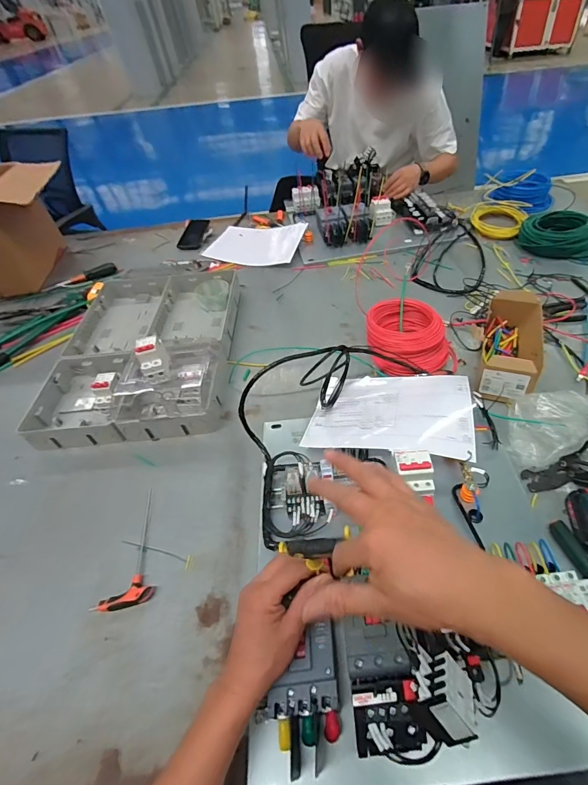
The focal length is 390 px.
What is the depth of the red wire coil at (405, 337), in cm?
85.9
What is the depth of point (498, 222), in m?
1.209
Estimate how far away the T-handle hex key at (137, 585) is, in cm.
59.4
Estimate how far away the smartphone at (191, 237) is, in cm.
131.3
